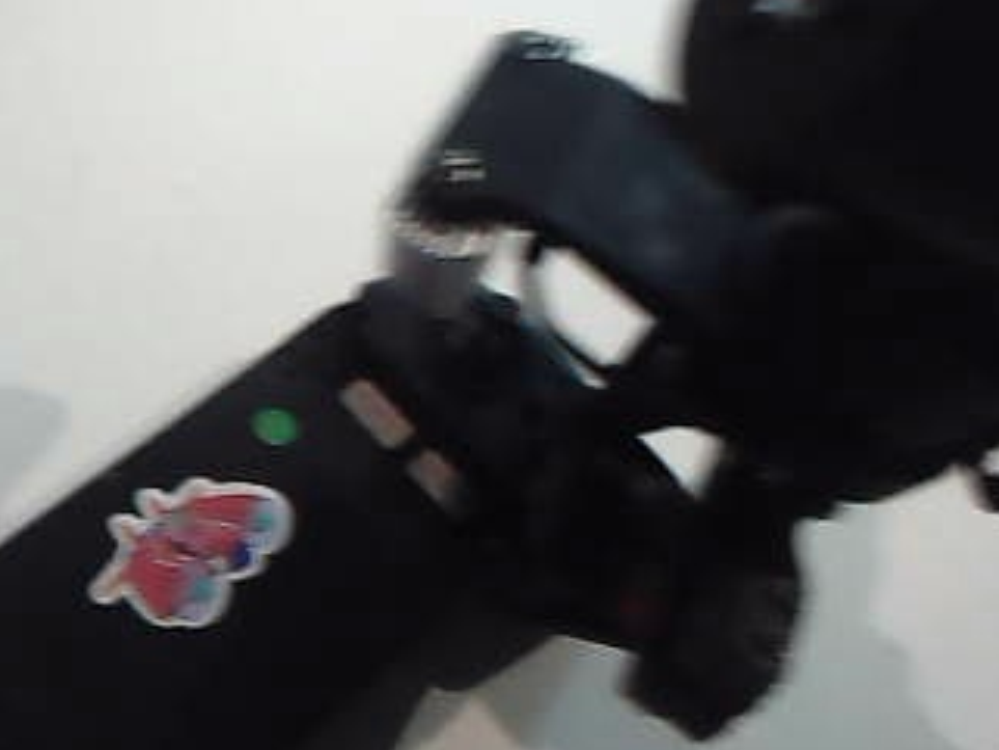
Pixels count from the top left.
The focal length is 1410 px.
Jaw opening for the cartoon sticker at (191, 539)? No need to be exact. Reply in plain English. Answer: That'd be about 4 centimetres.
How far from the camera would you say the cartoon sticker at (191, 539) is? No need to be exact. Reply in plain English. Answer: It's about 34 centimetres away.
